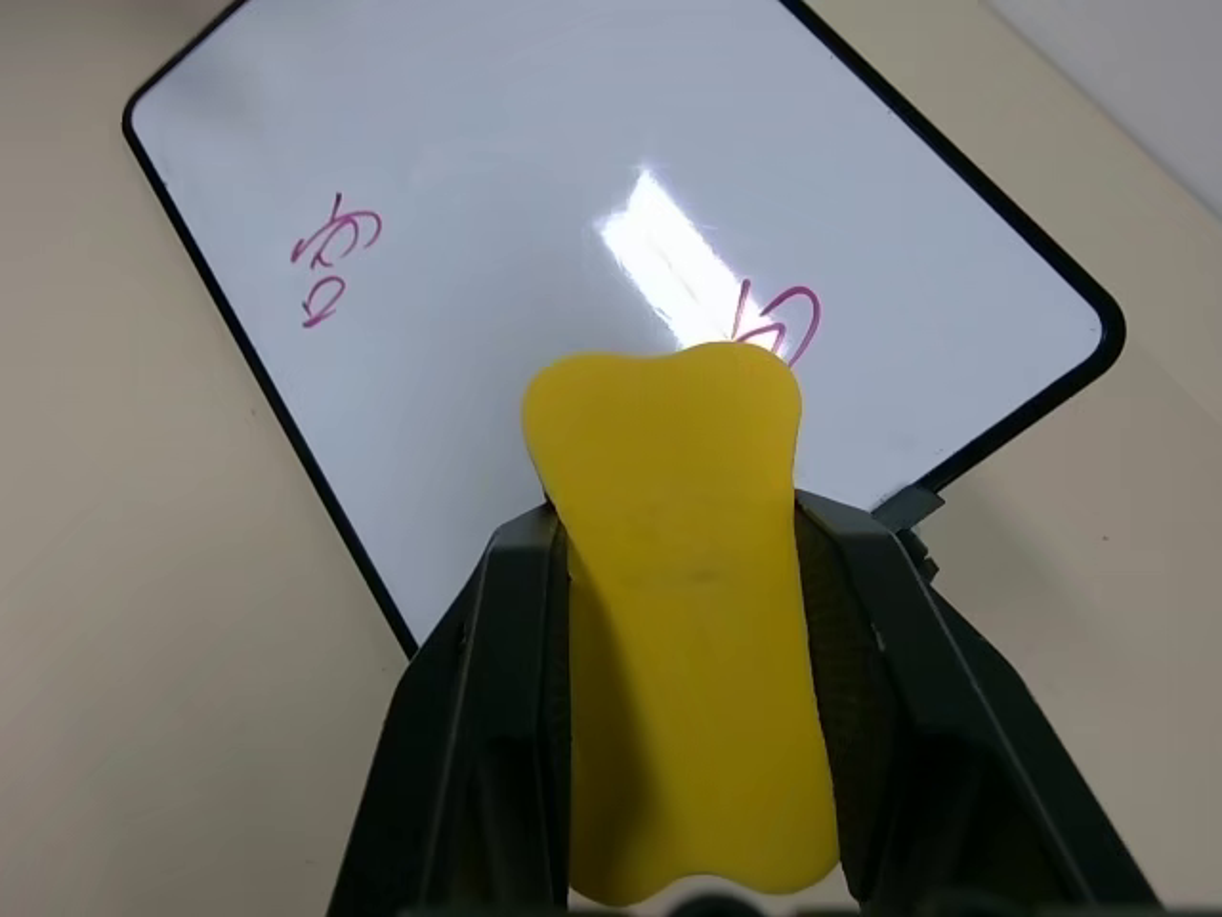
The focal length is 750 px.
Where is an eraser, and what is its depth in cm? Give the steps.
Pixel: (676, 572)
Edges: (656, 356), (701, 874)
Span in pixels = √((701 − 656)² + (874 − 356)²) = 520 px
Physical span ≈ 6.1 cm
Distance = focal length × physical span / span in pixels = 750 × 6.1 / 520 = 8.8 cm
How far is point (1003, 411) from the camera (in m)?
0.179
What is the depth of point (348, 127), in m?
0.241
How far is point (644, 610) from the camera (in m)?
0.089
